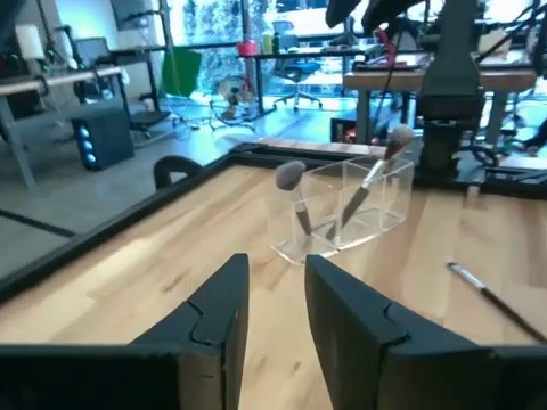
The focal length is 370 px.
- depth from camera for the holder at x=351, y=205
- 0.447 metres
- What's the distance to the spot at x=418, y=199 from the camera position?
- 0.565 metres
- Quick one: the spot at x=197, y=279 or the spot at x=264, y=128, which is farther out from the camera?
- the spot at x=264, y=128
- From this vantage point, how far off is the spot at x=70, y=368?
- 0.034 metres
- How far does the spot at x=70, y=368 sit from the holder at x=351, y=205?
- 0.428 metres
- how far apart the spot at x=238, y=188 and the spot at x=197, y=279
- 0.261 metres
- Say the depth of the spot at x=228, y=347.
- 0.063 metres
